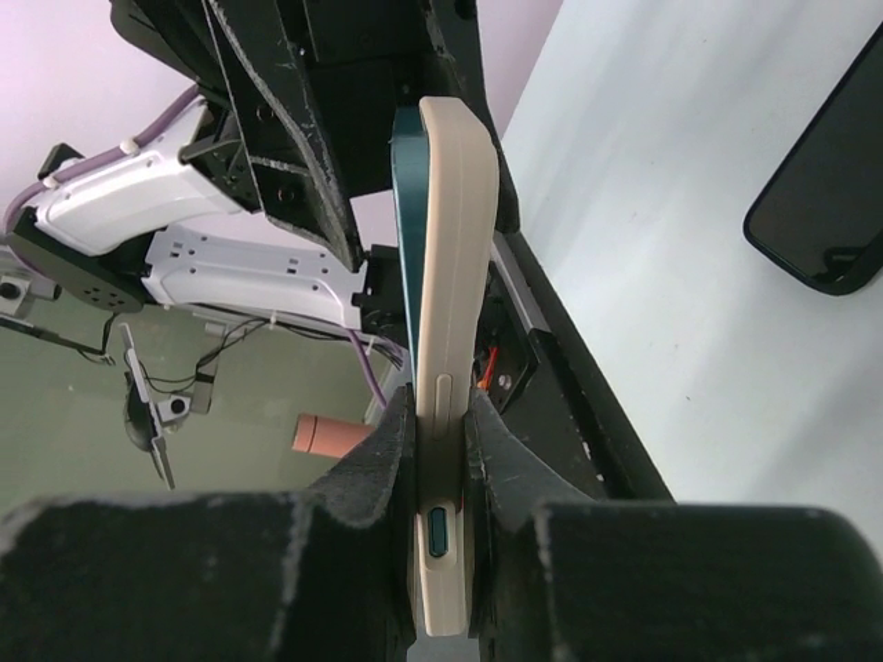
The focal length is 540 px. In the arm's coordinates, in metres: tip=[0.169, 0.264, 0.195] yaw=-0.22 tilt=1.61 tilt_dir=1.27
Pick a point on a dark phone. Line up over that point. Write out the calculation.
Dark phone: pixel (814, 221)
Spot straight below the gripper: (878, 514)
Error right in the picture ≈ 0.051 m (measured in the arm's xy plane; from this camera angle, the point appears left of the landing spot)
Error up in the picture ≈ 0.117 m
Picture right, in the arm's axes = (cos(yaw), sin(yaw)) = (cos(-0.22), sin(-0.22)) = (0.976, -0.218)
Picture up, in the arm's axes = (-sin(yaw), cos(yaw)) = (0.218, 0.976)
Move = error right * picture right + error up * picture up = 0.051 * (0.976, -0.218) + 0.117 * (0.218, 0.976) = (0.075, 0.103) m
Target = tip + move = (0.169, 0.264) + (0.075, 0.103) = (0.244, 0.367) m
Distance to move = sqrt(0.075^2 + 0.103^2) = 0.127 m
Lined up before moving (within 0.02 m)? 0.127 >= 0.02, so no
